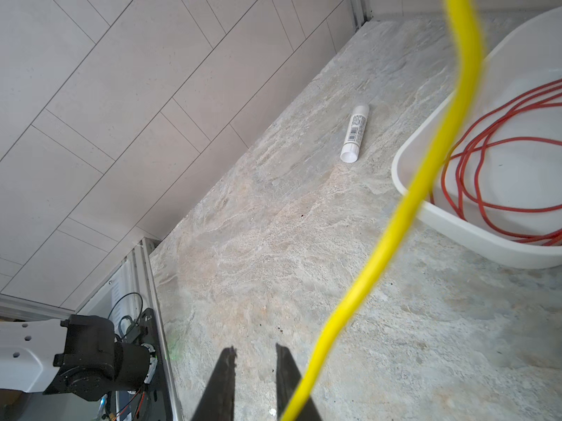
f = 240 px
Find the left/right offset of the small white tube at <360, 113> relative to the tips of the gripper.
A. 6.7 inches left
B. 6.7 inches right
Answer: B
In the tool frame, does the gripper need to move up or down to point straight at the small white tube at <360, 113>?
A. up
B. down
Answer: A
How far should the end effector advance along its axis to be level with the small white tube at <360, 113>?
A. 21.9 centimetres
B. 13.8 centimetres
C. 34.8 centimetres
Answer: C
